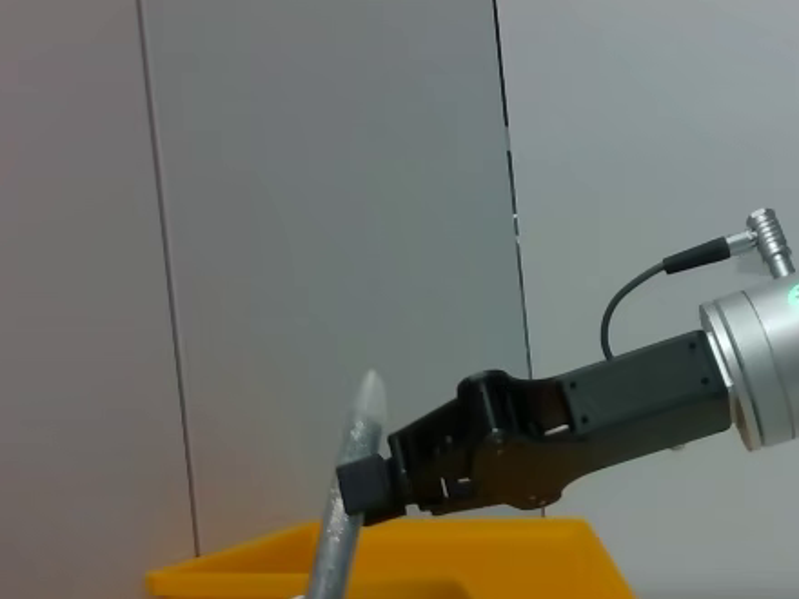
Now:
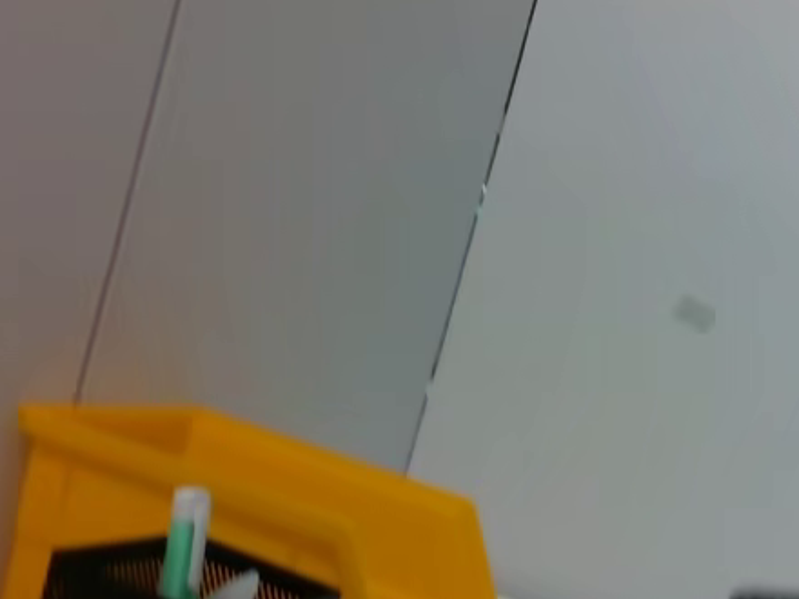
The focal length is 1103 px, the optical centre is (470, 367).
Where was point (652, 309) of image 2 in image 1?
[716, 276]
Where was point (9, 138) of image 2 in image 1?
[53, 344]
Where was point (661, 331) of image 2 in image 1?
[733, 294]
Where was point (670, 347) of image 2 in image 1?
hidden
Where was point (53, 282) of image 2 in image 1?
[137, 454]
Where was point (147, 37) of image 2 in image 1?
[145, 211]
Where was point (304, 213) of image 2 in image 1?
[349, 310]
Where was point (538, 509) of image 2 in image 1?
[679, 505]
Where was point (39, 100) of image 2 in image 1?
[67, 302]
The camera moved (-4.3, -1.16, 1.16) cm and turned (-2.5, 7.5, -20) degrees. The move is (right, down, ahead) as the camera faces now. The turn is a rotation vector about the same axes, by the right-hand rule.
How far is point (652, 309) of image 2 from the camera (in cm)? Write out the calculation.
In image 1: (716, 276)
Lens distortion: small
With the camera's turn undone = (716, 276) rotated by (2.5, -7.5, 20) degrees = (595, 294)
Shift in x = 595 - 652 = -57 px
Pixels from centre = 595 - 470 = 125 px
Depth = (focal length · move right - pixels from centre · move ahead) / shift = (1103 · (-4.3) - 125 · 1.16) / (-57) = (-4742.9 - 145) / (-57) = -4887.9 / (-57) = 85.8 cm
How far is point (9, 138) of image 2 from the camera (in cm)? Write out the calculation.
In image 1: (53, 344)
Lens distortion: small
With the camera's turn undone = (53, 344) rotated by (2.5, -7.5, 20) degrees = (-77, 117)
Shift in x = -77 - 9 = -86 px
Pixels from centre = -77 - 470 = -547 px
Depth = (focal length · move right - pixels from centre · move ahead) / shift = (1103 · (-4.3) - (-547) · 1.16) / (-86) = (-4742.9 - (-634.52)) / (-86) = -4108.38 / (-86) = 47.8 cm
